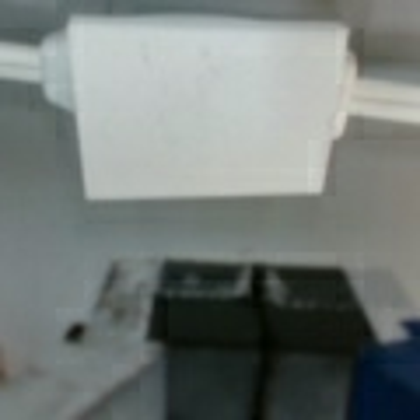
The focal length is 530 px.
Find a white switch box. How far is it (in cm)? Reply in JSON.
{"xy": [204, 106], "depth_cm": 8.9}
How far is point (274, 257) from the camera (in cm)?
13.5
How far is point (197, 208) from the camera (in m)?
0.129
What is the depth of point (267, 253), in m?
0.135
